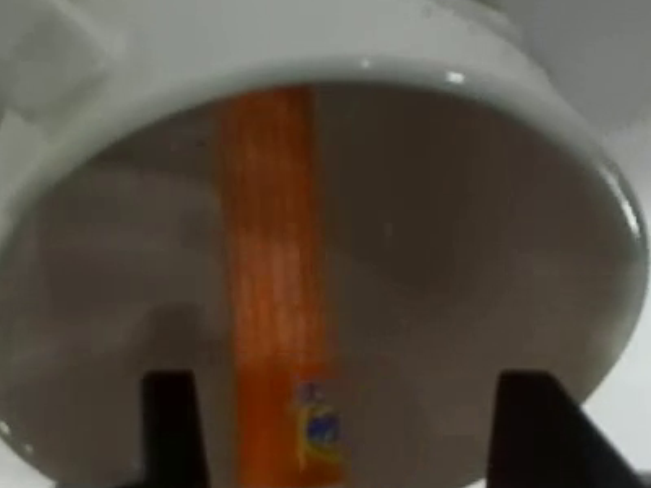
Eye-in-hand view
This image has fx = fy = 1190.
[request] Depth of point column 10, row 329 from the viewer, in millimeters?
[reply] 164 millimeters
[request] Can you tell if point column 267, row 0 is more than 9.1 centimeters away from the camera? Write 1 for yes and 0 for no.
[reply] 1
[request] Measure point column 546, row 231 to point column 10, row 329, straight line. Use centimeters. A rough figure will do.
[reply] 8 centimeters
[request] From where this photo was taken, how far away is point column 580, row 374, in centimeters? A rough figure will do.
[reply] 18 centimeters
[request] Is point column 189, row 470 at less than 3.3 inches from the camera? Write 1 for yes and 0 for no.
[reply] 0
